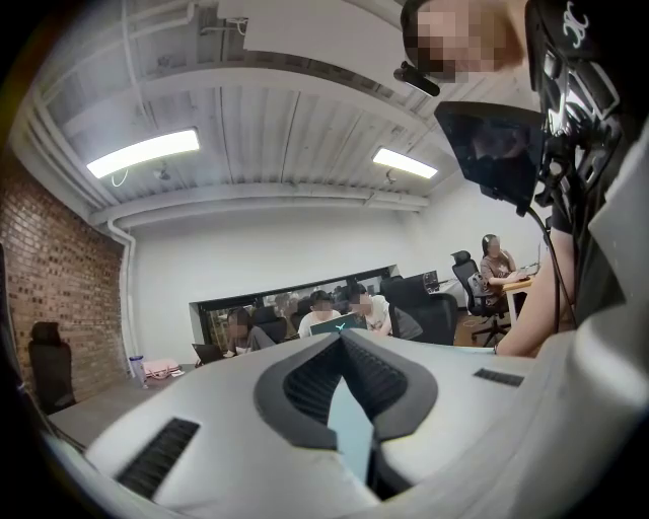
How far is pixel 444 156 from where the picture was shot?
204.3cm

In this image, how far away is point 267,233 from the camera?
7.163 ft

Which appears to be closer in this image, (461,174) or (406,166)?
(406,166)

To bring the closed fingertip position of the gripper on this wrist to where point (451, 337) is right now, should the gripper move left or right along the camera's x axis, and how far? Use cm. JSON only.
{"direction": "right", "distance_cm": 58.6}

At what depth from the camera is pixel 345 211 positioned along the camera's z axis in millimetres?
2749

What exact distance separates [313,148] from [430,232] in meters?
2.613

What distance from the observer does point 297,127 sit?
135.7 cm

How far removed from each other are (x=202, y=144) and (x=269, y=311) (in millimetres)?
1991

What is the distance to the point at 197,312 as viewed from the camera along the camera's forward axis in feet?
5.415

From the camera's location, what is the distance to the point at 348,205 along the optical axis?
2.222 metres

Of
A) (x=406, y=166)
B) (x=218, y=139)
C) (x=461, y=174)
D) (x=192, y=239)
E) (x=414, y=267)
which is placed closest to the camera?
(x=218, y=139)

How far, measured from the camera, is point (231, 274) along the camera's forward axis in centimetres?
187.1

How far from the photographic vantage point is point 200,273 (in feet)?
5.593

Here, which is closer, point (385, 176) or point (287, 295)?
point (287, 295)

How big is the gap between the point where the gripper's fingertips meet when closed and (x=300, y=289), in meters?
2.249

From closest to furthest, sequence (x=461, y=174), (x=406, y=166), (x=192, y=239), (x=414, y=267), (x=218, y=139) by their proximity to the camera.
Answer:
(x=218, y=139)
(x=406, y=166)
(x=192, y=239)
(x=461, y=174)
(x=414, y=267)

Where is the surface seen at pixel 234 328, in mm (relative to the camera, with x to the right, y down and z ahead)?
(-842, 668, 1170)

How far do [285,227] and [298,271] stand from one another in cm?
70.8

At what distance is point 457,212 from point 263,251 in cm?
335.2

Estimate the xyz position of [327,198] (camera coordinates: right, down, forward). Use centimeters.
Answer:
(-2.0, -80.6, 208.9)

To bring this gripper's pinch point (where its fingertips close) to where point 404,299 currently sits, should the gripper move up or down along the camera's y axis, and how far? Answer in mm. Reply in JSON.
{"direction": "down", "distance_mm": 213}

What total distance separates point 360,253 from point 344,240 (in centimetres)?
36.9

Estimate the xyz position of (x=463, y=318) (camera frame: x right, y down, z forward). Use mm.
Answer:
(2396, 1135, 2061)

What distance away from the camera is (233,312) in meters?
1.222

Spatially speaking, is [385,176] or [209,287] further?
[385,176]

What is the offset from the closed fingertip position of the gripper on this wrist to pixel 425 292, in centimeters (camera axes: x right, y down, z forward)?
(48.8, 14.0, 58.5)

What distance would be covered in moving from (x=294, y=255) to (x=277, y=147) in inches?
58.10
